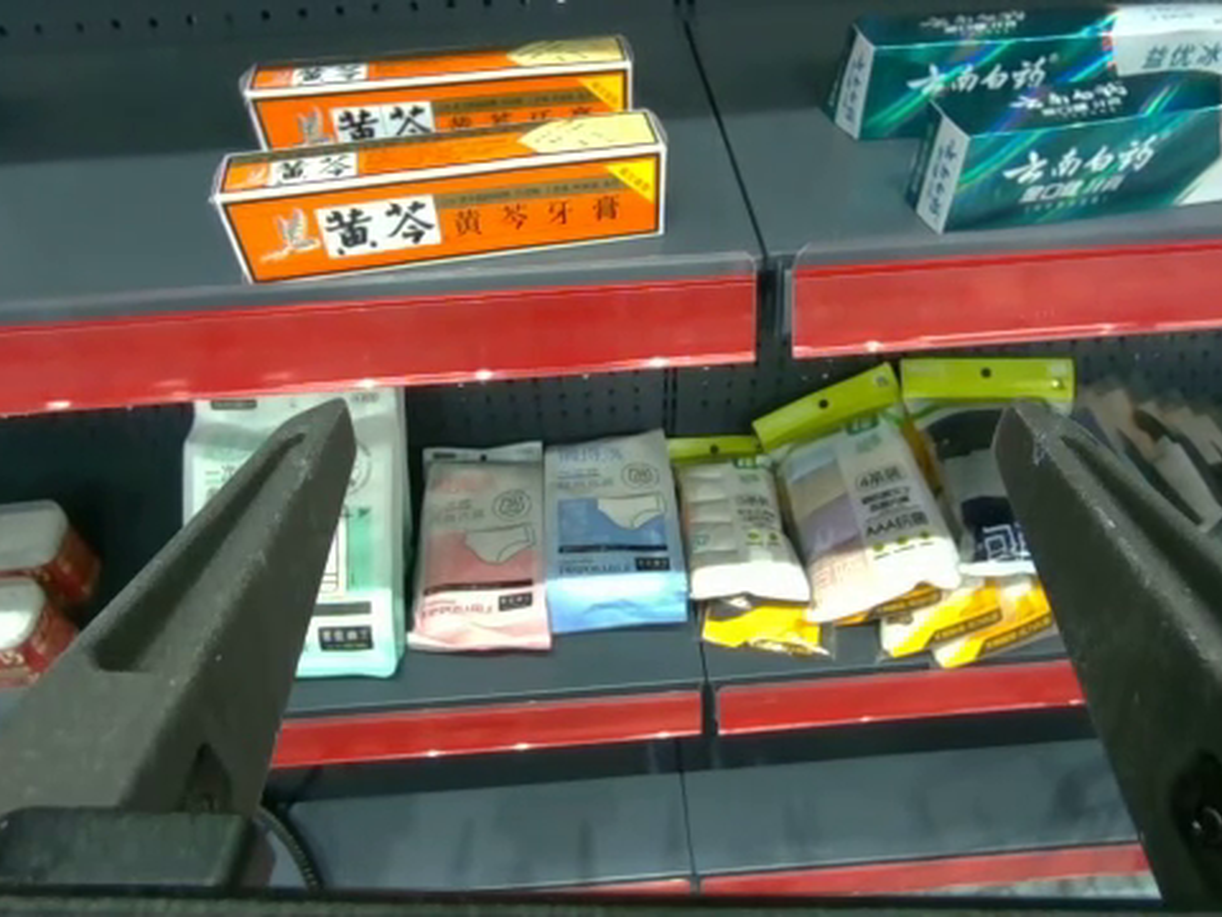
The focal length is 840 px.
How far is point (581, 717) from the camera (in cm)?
68.8
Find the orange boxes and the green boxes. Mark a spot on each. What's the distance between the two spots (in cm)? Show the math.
Orange boxes: pixel (444, 199), depth: about 35.0 cm
Green boxes: pixel (1067, 100), depth: about 36.3 cm
Difference across the image: about 27.2 cm
Depth difference = 36.3 - 35.0 = 1.3 cm
Distance = sqrt(difference across the image^2 + depth difference^2) = sqrt(27.2^2 + 1.3^2) = 27.2 cm
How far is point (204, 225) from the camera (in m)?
0.401
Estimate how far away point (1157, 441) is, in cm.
78.9
